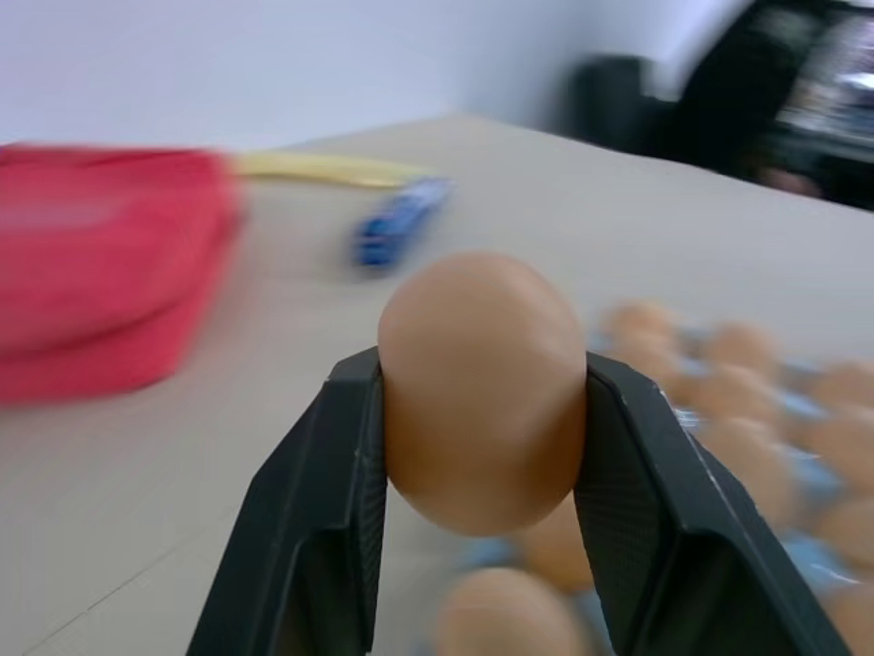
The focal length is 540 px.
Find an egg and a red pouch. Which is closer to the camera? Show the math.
Egg: at (481, 340), depth ≈ 8.1 cm
Red pouch: at (168, 222), depth ≈ 30.6 cm
Depths: 8.1 < 30.6
Answer: egg
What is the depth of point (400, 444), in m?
0.086
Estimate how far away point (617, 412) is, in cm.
7.5
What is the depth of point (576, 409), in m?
0.084
